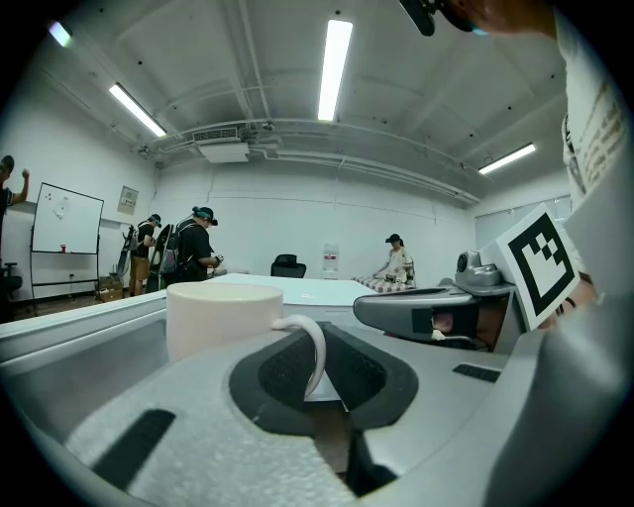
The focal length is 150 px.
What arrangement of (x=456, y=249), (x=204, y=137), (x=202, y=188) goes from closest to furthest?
1. (x=204, y=137)
2. (x=202, y=188)
3. (x=456, y=249)

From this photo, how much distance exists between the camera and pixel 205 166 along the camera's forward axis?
2558mm

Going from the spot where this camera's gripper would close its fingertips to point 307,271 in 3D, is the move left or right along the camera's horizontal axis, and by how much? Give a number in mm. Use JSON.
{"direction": "left", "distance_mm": 177}

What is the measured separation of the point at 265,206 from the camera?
2.659m

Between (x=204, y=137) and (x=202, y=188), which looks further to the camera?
(x=202, y=188)

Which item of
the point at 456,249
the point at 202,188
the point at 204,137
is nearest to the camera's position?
the point at 204,137

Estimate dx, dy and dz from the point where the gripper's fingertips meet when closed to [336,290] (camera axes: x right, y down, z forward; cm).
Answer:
(4.1, 4.5, 25.5)

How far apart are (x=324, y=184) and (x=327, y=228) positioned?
0.885 m

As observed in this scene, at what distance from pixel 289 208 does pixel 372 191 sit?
68.64 inches

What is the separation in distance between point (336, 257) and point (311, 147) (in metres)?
2.188

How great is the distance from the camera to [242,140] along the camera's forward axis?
2.050 metres

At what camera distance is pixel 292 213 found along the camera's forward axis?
106.38 inches

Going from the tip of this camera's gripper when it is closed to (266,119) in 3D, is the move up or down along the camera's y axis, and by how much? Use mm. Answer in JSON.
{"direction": "up", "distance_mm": 1907}

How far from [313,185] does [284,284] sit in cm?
274.1

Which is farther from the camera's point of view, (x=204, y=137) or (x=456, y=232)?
(x=456, y=232)

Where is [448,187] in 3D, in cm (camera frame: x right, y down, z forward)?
(283.1, -138.1, 246.4)

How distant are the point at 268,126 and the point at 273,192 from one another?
1.209 m

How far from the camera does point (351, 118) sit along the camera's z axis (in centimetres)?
219.6

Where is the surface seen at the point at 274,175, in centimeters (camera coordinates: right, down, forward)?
(-82.7, -149.5, 270.4)

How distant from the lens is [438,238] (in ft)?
9.945

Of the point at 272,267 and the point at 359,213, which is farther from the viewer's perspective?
the point at 359,213

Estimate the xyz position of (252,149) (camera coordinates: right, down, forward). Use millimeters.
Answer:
(-1116, -1771, 2164)

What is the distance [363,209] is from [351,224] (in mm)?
411

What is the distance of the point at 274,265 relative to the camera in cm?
195.2

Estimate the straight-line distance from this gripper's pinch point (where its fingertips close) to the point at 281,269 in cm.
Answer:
187.0

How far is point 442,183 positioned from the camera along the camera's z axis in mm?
2413

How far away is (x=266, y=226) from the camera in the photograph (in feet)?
8.677
